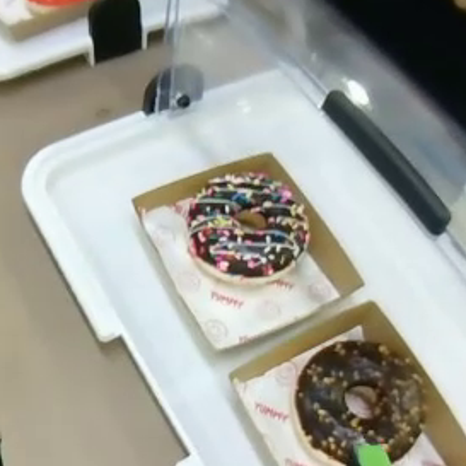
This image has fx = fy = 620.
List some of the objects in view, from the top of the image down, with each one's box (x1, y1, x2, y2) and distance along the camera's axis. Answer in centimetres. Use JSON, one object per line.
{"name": "cardboard donut box", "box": [131, 154, 364, 306], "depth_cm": 46.4}
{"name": "chocolate donut", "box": [186, 172, 311, 283], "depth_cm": 46.2}
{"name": "chocolate donut", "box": [294, 341, 427, 466], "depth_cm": 40.1}

